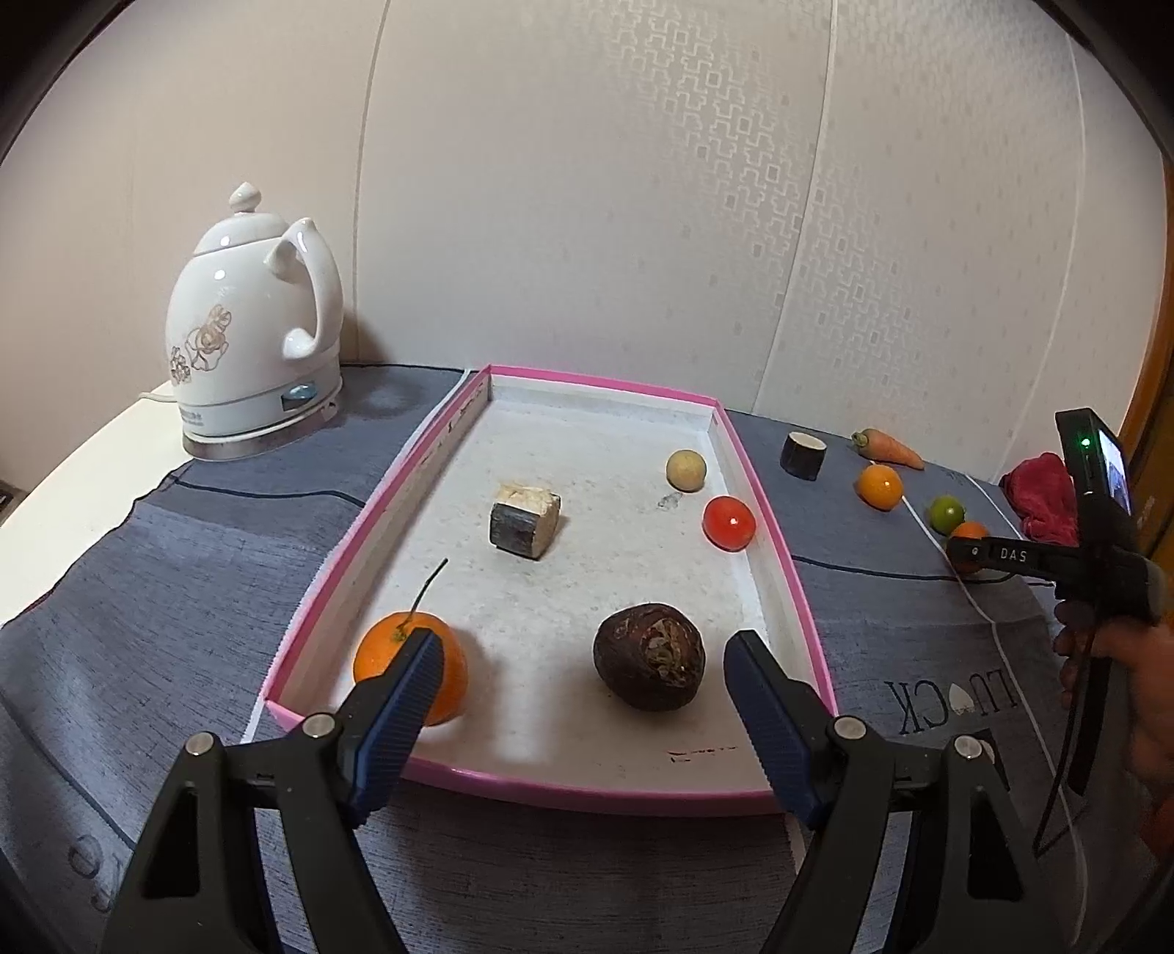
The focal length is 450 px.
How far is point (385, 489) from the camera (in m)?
0.19
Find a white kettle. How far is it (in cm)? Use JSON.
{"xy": [254, 312], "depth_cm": 21.1}
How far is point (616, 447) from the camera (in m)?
0.31
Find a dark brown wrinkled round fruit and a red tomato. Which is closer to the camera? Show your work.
Dark brown wrinkled round fruit: pixel (650, 654), depth ≈ 15.1 cm
Red tomato: pixel (727, 521), depth ≈ 22.9 cm
Depths: 15.1 < 22.9
Answer: dark brown wrinkled round fruit
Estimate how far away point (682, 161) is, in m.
0.28
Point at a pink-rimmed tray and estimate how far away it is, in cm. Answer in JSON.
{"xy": [540, 733], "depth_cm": 14.3}
